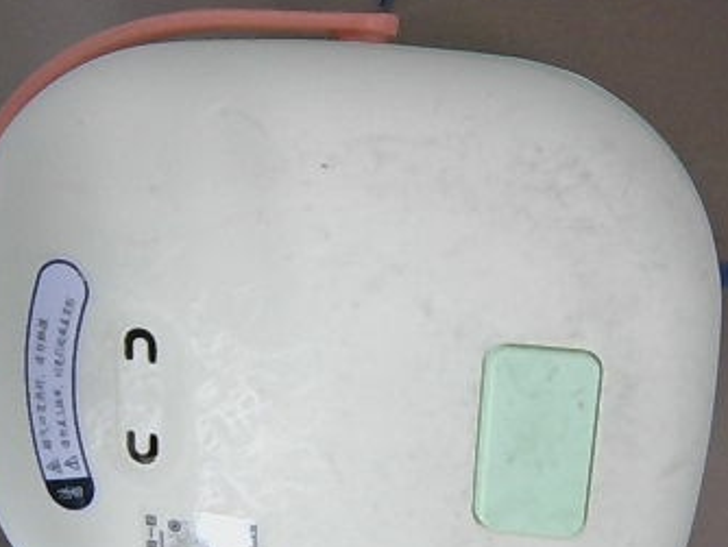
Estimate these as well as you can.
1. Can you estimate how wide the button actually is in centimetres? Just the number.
2.6
